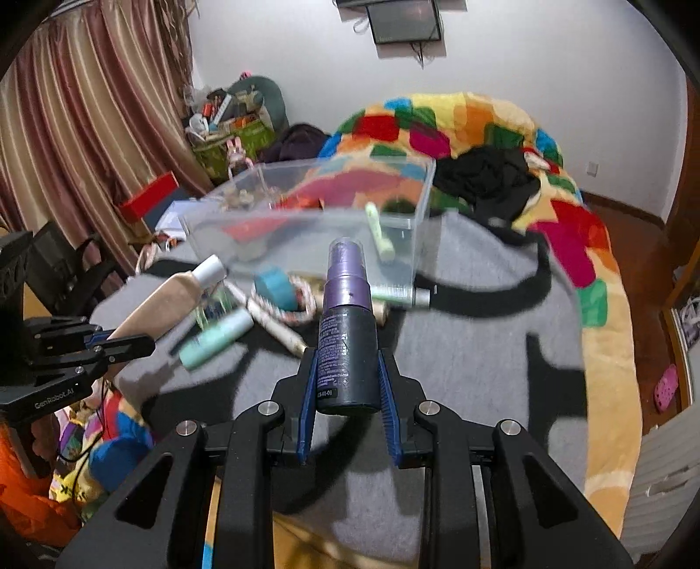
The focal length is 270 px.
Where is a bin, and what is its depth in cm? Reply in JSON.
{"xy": [206, 232], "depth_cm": 25.7}
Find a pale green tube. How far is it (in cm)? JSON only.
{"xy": [379, 232], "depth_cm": 18.8}
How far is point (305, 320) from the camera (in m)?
0.193
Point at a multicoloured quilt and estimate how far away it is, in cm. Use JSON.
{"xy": [481, 123], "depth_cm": 65.5}
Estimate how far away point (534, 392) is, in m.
0.137
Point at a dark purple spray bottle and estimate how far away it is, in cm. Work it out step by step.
Pixel: (348, 315)
Edge pixels: (319, 328), (376, 326)
Size in the image = sqrt((376 - 319)^2 + (328 - 326)^2) = 57 px
Physical size ≈ 2.4 cm
Distance = focal length * physical size / size in the image = 270 * 2.4 / 57 = 11.4 cm
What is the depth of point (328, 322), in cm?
11.3
